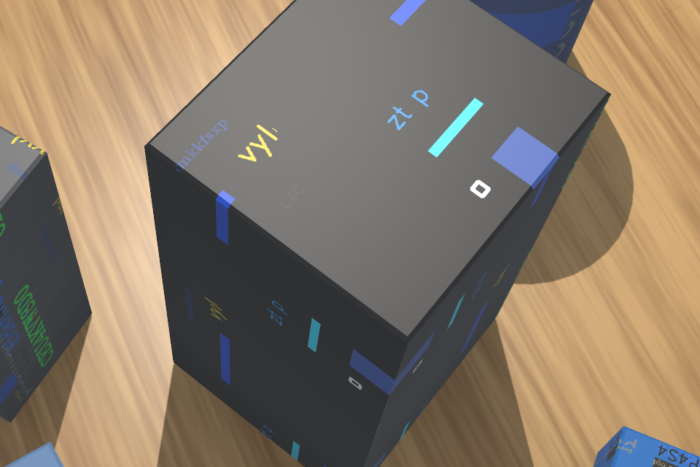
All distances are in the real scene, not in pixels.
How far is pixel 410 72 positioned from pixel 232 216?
4.9 cm

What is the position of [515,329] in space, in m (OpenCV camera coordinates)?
(0.050, 0.029, 0.362)

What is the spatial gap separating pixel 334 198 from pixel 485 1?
0.400ft

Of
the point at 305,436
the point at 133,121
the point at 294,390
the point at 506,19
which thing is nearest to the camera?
the point at 294,390

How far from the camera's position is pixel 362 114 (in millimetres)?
243

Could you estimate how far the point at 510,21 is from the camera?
341mm

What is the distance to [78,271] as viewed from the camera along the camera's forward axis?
32.4 cm

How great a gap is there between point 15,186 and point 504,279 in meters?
0.124

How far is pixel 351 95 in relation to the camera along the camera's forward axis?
0.245 meters

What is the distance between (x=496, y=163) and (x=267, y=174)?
46mm

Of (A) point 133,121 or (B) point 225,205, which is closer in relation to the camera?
(B) point 225,205

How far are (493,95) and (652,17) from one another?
0.631ft

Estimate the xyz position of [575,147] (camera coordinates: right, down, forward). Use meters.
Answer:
(0.048, -0.018, 0.257)

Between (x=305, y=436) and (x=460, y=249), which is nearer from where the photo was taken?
(x=460, y=249)

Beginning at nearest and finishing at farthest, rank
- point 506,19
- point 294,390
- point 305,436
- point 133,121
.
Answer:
point 294,390, point 305,436, point 506,19, point 133,121

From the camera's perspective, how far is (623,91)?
403 millimetres

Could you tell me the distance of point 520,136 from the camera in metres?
0.244

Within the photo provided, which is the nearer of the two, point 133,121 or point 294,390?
point 294,390

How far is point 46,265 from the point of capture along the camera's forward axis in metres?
0.301

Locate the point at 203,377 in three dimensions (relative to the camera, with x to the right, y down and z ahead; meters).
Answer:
(-0.041, 0.040, 0.338)

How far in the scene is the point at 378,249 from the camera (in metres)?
0.230

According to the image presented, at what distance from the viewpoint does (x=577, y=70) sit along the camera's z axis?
40.6 cm
